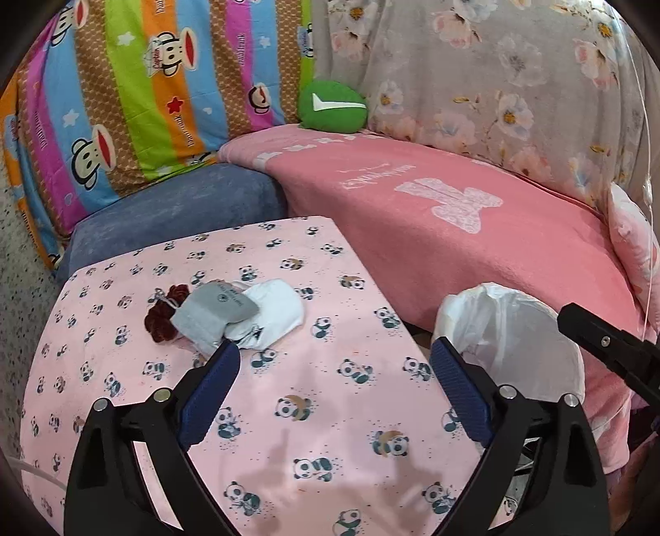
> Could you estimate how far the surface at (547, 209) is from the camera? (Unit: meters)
approx. 0.533 m
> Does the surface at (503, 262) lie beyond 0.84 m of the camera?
no
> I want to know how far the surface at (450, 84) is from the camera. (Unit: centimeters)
approx. 72.3 cm
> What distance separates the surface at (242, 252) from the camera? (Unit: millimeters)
approx. 414 mm
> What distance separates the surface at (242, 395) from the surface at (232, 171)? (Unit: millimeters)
approx. 788 mm
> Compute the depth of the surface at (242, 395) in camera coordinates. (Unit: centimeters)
approx. 22.7 cm
